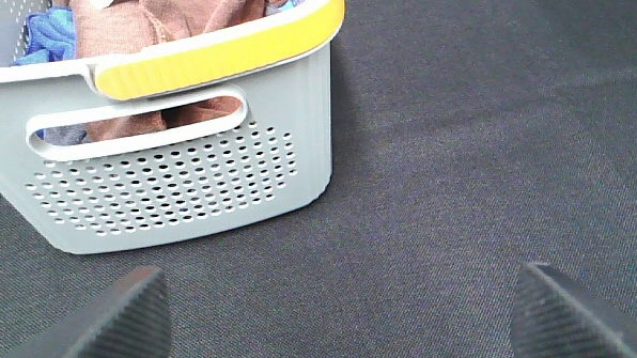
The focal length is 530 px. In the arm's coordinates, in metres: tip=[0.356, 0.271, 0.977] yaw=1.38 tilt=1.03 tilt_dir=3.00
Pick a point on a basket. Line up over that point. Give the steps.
Basket: pixel (214, 176)
Spot straight below the gripper: below the picture
Gap right in the picture ≈ -0.097 m
Gap up in the picture ≈ 0.169 m
Picture right, in the arm's axes = (cos(yaw), sin(yaw)) = (cos(1.38), sin(1.38)) = (0.190, 0.982)
Picture up, in the arm's axes = (-sin(yaw), cos(yaw)) = (-0.982, 0.190)
Move = gap right × picture right + gap up × picture up = -0.097 × (0.190, 0.982) + 0.169 × (-0.982, 0.190) = (-0.184, -0.063) m
Goal = tip + move = (0.356, 0.271) + (-0.184, -0.063) = (0.172, 0.208) m
Length of the move = √((-0.184)² + (-0.063)²) = 0.194 m
Lined up before moving (within 0.02 m)? 0.194 ≥ 0.02, so no
